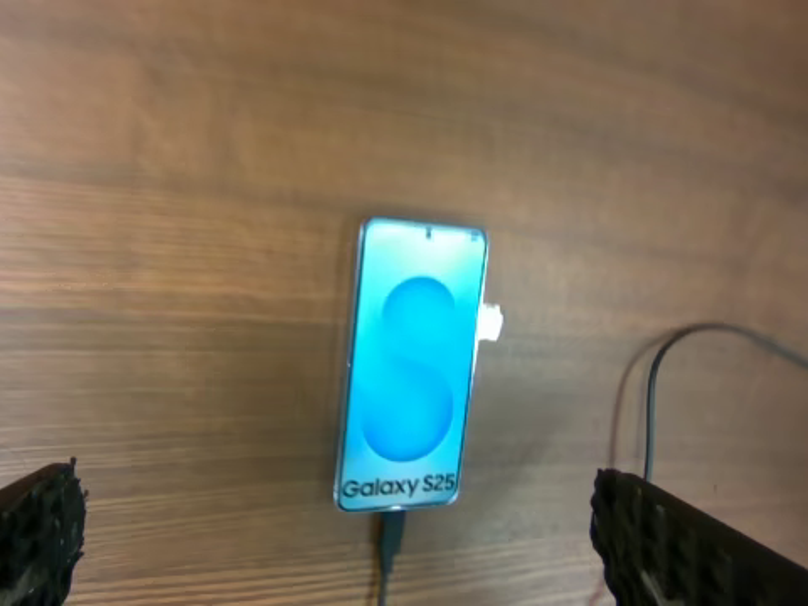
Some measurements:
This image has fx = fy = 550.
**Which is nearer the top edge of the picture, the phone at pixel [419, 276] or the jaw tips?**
the phone at pixel [419, 276]

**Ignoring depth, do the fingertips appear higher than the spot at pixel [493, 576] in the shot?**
yes

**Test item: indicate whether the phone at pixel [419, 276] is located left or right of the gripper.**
right

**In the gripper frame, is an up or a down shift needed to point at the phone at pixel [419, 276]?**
down

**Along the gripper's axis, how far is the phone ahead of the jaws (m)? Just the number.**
0.176

